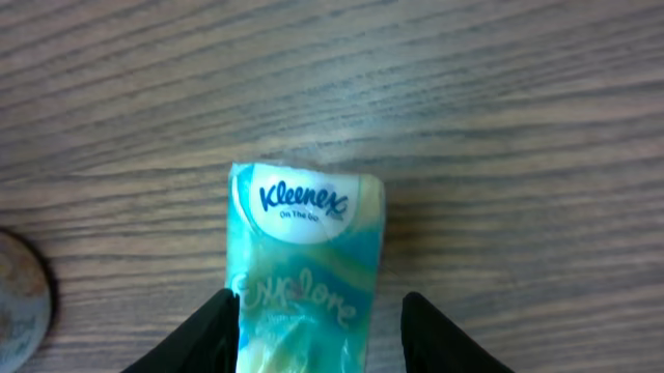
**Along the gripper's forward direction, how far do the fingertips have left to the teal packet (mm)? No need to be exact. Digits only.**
13

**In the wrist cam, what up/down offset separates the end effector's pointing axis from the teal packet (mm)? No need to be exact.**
23 up

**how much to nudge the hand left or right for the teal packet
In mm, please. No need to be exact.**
7 to the left

